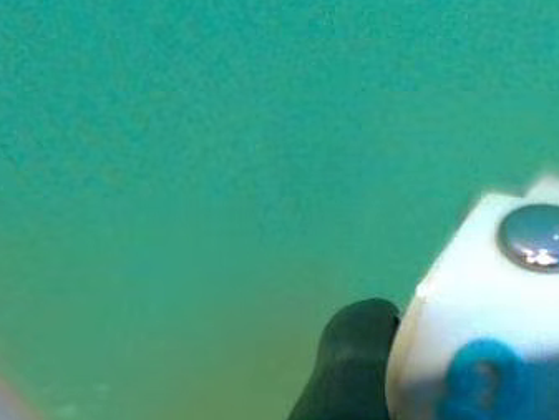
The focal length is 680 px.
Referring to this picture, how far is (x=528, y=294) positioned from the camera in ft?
0.195

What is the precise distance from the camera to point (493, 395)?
5.6cm

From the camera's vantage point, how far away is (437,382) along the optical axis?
58 mm

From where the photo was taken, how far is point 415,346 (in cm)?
6.0

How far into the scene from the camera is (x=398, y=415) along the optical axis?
61 mm

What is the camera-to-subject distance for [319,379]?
7.4cm

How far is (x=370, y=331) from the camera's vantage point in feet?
0.283

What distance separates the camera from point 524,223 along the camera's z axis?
0.206 ft

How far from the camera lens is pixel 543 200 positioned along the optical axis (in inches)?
2.57
